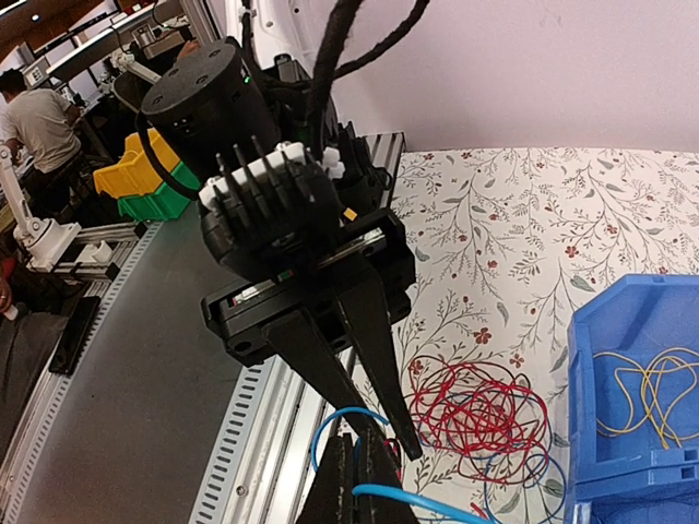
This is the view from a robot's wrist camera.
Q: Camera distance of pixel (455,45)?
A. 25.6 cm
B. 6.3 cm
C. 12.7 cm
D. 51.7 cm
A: D. 51.7 cm
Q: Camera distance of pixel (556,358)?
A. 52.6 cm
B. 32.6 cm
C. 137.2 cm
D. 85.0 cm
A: B. 32.6 cm
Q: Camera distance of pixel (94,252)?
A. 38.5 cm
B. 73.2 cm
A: B. 73.2 cm
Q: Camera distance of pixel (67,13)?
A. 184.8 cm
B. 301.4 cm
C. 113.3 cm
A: B. 301.4 cm
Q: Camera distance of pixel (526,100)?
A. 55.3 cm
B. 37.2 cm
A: A. 55.3 cm
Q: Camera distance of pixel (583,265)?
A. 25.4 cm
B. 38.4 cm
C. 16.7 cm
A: B. 38.4 cm
